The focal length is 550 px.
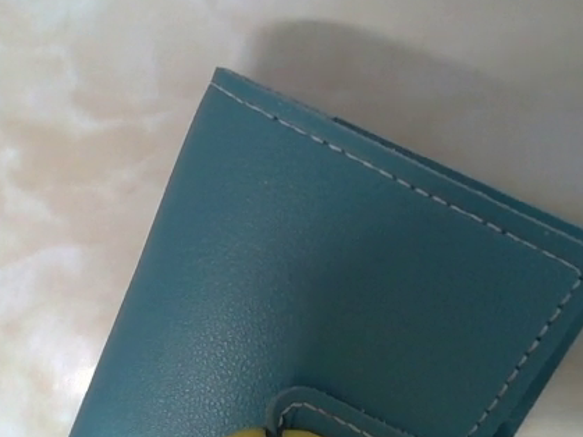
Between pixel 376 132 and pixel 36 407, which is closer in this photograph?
pixel 376 132

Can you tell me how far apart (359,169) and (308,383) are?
37 millimetres

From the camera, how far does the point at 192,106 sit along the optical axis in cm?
11.4

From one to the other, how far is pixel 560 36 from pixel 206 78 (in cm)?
6.6

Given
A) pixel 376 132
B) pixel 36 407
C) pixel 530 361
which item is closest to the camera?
pixel 530 361

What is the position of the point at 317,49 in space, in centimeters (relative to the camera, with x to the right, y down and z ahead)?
(0.5, -3.2, 10.8)

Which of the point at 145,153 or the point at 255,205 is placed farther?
the point at 145,153

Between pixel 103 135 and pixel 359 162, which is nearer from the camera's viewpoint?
pixel 359 162

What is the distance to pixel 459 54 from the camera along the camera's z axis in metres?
0.10

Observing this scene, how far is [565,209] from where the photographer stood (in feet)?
0.34

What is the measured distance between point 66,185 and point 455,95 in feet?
0.28

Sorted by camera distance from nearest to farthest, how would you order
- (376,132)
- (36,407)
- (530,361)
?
(530,361)
(376,132)
(36,407)

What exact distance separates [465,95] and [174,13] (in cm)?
6.0

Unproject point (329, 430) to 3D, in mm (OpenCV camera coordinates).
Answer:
(6, 35, 89)

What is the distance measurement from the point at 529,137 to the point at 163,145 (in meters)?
0.07

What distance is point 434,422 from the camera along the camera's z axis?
3.48 inches

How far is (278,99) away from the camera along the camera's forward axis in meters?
0.09

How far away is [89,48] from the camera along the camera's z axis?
4.62 inches

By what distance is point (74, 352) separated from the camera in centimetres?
12.8

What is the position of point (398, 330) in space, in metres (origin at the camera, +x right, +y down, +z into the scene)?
(0.017, 0.018, 0.089)

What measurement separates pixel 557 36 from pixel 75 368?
4.86 inches

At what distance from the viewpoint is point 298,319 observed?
93 millimetres

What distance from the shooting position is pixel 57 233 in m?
0.12
